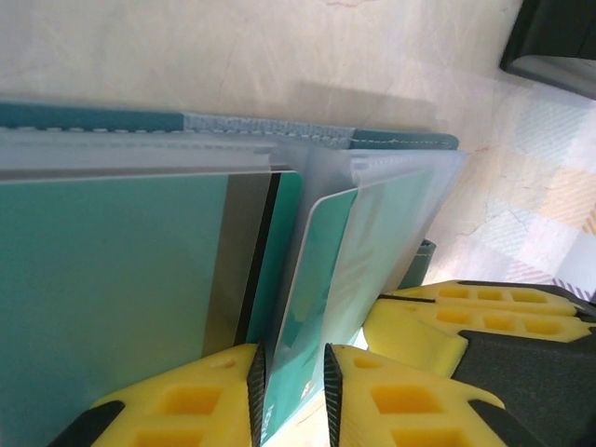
The teal credit card at (321, 262) lies at roughly 8.5 cm from the camera.
Measured from the camera, point (406, 279) is 14.1 cm away.
Relative to the camera, point (381, 393) sits at a depth of 7.0 cm.
Of the two, point (196, 35) and point (547, 305), the one nearest the camera is point (196, 35).
Point (398, 319) lies at roughly 11.8 cm from the camera.
Along the camera's viewing axis, point (372, 59) is 9.1 cm out.
Measured from the camera, point (580, 20) is 12.1 cm away.
